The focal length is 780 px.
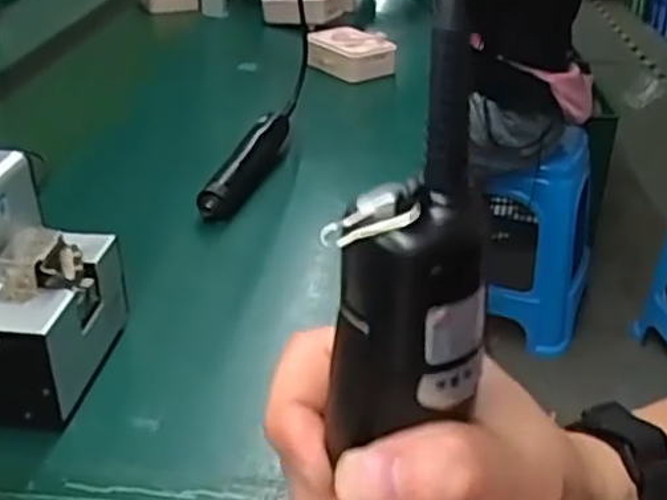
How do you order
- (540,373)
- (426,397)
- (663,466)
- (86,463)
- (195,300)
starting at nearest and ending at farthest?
(426,397) → (663,466) → (86,463) → (195,300) → (540,373)

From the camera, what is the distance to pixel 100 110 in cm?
154.5

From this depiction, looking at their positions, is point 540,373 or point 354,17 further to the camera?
point 540,373

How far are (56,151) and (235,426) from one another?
1.123 m

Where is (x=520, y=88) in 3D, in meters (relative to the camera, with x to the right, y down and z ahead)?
(0.368, -0.318, 1.485)

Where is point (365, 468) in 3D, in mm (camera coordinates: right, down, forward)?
(8, 55, 200)

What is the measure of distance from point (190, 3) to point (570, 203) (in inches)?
35.44

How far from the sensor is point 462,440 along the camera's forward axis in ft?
0.652

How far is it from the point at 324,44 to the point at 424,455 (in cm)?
103.8

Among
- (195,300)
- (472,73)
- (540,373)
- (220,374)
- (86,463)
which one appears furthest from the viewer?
(540,373)

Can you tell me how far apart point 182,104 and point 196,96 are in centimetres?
3.5

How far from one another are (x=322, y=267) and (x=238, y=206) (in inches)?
5.14

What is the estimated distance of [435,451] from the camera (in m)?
0.197

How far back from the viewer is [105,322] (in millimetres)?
586

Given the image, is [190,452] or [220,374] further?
[220,374]

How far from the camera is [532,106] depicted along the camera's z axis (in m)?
1.518

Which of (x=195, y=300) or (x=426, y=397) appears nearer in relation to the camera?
(x=426, y=397)

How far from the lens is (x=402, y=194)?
0.189 meters

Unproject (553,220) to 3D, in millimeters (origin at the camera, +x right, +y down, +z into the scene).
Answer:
(490, -65, 1690)

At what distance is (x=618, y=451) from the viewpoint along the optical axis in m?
0.279

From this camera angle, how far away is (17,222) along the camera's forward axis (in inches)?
22.50

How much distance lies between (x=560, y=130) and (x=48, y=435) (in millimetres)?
1258

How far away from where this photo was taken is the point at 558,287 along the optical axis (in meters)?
1.765
